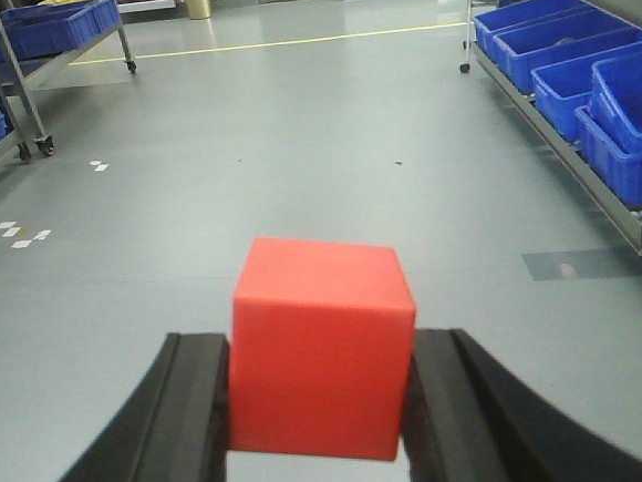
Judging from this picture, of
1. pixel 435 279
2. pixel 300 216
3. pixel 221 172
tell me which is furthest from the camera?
pixel 221 172

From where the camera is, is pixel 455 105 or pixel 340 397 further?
pixel 455 105

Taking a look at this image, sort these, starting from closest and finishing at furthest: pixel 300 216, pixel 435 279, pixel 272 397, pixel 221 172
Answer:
pixel 272 397
pixel 435 279
pixel 300 216
pixel 221 172

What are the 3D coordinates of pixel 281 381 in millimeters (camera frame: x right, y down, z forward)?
(-8, 28, 109)

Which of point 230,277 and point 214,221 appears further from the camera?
point 214,221

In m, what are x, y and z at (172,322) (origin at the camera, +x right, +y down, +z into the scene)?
(-0.436, 0.239, 1.609)

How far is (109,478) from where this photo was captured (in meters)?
0.080

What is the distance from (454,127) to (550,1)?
71.1 cm

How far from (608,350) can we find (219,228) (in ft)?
4.203

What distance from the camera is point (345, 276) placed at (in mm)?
111

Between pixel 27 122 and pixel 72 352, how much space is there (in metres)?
1.735

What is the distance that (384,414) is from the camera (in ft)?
0.374

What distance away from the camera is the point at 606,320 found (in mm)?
1426

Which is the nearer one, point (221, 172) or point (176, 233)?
point (176, 233)

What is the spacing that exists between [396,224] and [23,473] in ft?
4.163

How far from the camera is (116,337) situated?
62.68 inches

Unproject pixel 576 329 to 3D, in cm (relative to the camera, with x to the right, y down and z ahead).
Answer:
(64.4, 22.3, 141.4)

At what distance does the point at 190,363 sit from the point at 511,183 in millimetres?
2056

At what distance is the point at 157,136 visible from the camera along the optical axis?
280.9 cm

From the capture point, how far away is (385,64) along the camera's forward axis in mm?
3267

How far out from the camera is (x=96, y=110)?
3256 mm

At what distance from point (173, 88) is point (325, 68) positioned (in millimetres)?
974

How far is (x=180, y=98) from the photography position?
3.251 metres
